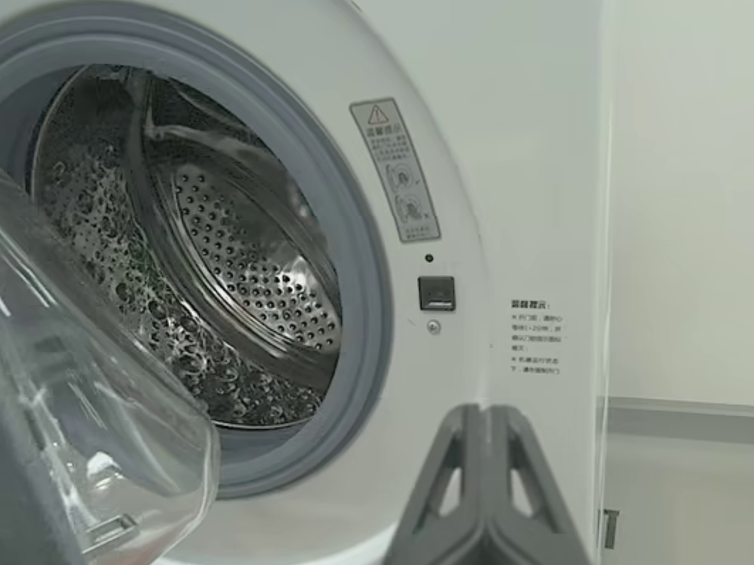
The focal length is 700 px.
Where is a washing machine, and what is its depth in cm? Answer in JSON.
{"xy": [318, 13], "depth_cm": 31.0}
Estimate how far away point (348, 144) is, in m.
0.34
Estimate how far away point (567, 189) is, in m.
0.31
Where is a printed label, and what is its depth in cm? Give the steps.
Position in the image: (375, 112)
Opposite edges: (372, 101), (425, 240)
Apparent span = sqrt((425 - 372)^2 + (240 - 101)^2) = 149 px
True span: about 6.9 cm
Distance = focal length * true span / apparent span = 700 * 6.9 / 149 = 32.4 cm
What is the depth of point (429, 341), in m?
0.37
